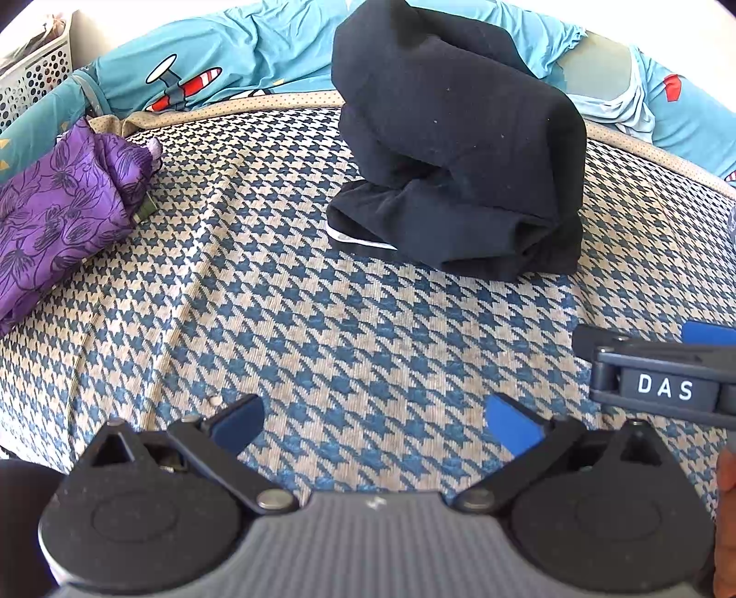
As far as I can tell, the spot at pixel <312, 172> is 338 mm from the camera.
Of the spot at pixel <278, 68> and the spot at pixel <150, 239>, the more remote from the camera is the spot at pixel <278, 68>.
The camera sees the spot at pixel <449, 568> at a depth of 44 mm.
The spot at pixel <575, 77> lies at roughly 361 mm from the camera.
The depth of the spot at pixel <518, 297> is 261 mm.
Relative to the camera, the spot at pixel <605, 279> sits at a depth of 272 mm.
